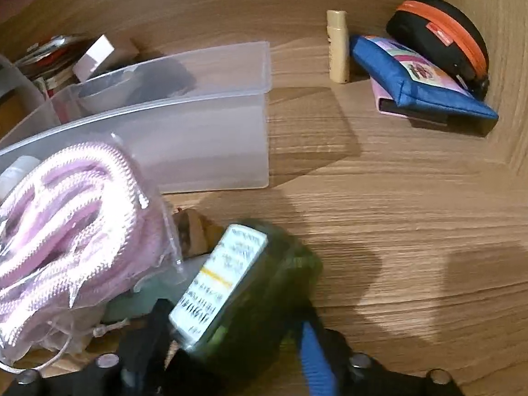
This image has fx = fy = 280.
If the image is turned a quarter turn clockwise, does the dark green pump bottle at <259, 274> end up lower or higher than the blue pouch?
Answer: higher
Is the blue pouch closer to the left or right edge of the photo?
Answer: right
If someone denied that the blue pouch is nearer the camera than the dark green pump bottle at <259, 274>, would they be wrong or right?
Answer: right
